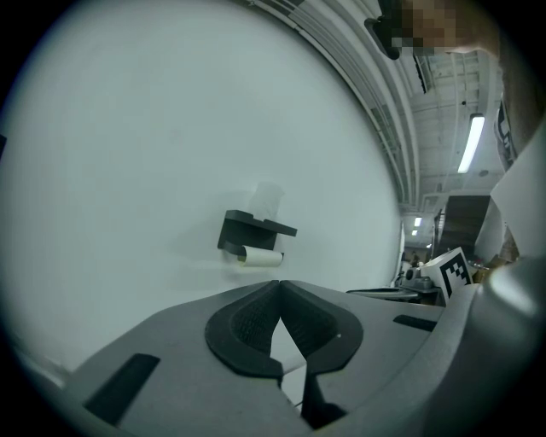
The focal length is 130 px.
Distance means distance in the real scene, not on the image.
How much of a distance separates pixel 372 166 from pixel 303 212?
3.623 ft

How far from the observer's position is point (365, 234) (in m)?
0.870

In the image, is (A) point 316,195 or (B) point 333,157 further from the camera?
(B) point 333,157

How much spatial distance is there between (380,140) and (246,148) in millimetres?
2126

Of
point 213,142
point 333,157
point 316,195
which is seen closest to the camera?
point 213,142

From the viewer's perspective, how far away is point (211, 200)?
0.951 ft

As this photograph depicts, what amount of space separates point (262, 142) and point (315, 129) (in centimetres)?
32.3

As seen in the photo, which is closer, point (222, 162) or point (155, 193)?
point (155, 193)

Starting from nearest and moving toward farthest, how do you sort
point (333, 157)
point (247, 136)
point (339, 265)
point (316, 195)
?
point (247, 136), point (316, 195), point (333, 157), point (339, 265)

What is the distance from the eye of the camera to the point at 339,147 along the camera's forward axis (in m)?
0.636

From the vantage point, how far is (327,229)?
1.858 feet

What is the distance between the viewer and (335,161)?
1.993 ft

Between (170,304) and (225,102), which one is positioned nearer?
(170,304)

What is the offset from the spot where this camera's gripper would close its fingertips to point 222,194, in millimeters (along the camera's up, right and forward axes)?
(114, -138, 195)

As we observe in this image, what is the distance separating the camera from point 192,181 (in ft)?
0.859

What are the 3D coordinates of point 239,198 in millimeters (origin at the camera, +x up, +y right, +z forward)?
(53, -93, 331)

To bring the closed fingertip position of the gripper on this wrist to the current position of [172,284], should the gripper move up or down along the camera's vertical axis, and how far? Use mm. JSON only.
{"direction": "down", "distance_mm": 102}

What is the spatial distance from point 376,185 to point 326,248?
41.46 inches

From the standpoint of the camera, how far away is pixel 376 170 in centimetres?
110.8

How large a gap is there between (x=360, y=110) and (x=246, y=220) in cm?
168.6

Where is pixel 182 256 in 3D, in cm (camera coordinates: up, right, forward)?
(-8.7, -21.2, 25.3)

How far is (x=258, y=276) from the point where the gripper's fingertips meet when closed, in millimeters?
297

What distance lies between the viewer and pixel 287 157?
424 mm

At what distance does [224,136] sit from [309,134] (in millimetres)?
370

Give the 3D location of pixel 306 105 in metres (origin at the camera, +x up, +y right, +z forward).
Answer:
(0.534, 0.151, 0.484)

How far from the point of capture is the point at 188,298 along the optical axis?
255 millimetres

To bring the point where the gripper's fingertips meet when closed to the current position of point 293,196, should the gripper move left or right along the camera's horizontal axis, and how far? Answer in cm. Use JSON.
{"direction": "right", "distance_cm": 5.6}
